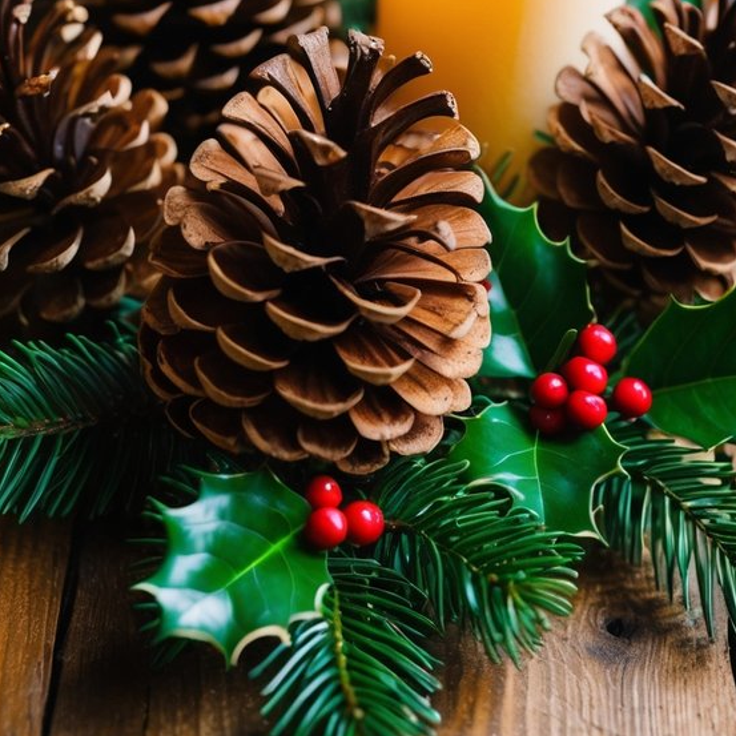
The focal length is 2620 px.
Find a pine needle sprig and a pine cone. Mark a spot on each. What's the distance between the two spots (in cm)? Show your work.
Pine needle sprig: pixel (43, 430), depth ≈ 71.6 cm
Pine cone: pixel (324, 266), depth ≈ 68.6 cm
Gap in the image plane ≈ 9.0 cm
Depth gap = 71.6 - 68.6 = 3.0 cm
Distance = √(gap in the image plane² + depth gap²) = √(9.0² + 3.0²) = 9.5 cm
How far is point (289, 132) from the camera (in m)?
0.692
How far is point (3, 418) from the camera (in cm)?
71.2
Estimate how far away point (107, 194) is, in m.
0.769
